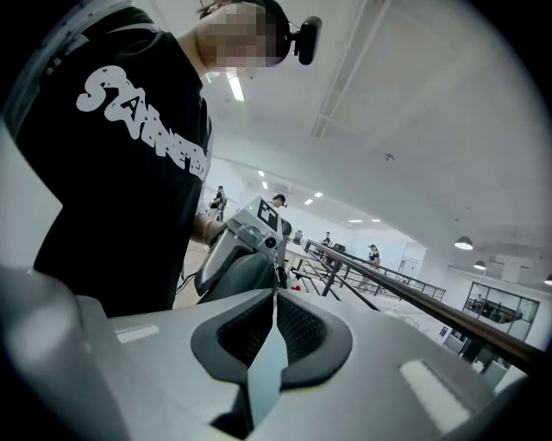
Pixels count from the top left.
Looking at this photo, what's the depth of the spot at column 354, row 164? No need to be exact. The spot at column 354, row 164 sits 284 centimeters from the camera.
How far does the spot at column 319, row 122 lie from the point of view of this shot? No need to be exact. The spot at column 319, row 122 sits 244 centimeters from the camera.
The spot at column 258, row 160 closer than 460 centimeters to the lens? Yes
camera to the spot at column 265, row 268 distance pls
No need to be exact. Along the camera's viewing axis, the spot at column 265, row 268 is 12 centimeters out.
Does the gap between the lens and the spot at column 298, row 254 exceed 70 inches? Yes
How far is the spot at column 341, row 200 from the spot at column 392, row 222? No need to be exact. As the crow flies, the spot at column 341, row 200 to the spot at column 392, row 222 is 166 centimeters.
